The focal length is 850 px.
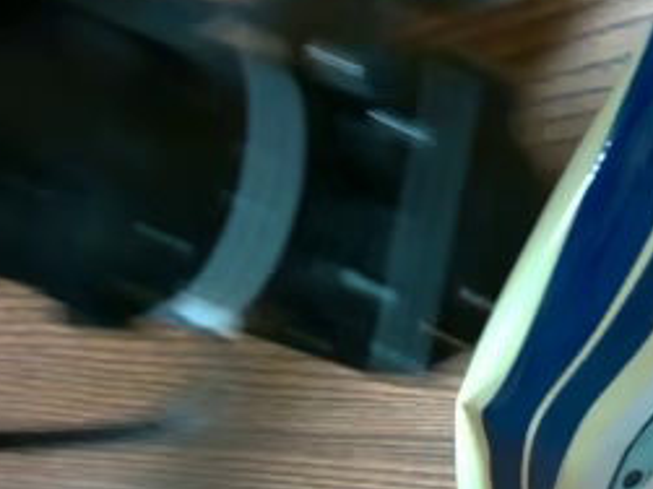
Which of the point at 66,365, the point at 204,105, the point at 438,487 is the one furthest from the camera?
the point at 66,365

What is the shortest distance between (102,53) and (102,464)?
0.282 m

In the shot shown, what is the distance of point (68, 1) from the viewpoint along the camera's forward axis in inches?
5.97

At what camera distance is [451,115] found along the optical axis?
6.49 inches

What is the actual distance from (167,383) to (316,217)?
0.220 meters

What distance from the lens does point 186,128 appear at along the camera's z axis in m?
0.157

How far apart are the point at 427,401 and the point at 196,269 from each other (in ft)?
0.539

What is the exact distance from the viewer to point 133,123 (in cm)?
15.3

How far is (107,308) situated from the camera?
17.1 cm

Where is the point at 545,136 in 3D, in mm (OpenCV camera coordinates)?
(74, -36, 279)

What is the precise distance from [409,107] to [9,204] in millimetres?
72

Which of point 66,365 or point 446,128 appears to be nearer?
point 446,128

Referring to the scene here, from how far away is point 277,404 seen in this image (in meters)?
0.344

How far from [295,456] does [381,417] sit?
0.044 m

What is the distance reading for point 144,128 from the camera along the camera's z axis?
15.4 cm

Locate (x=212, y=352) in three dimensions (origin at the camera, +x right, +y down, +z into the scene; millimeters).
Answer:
(-45, 45, 358)

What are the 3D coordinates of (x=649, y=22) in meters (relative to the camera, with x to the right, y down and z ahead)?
(0.102, -0.071, 0.260)

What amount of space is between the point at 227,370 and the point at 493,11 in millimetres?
175

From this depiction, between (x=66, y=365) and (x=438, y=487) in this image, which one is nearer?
(x=438, y=487)

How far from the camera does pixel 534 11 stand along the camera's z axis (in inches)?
10.99

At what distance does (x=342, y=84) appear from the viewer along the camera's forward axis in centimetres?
17.4

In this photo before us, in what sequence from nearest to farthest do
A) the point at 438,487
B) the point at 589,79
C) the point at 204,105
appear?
the point at 204,105
the point at 589,79
the point at 438,487
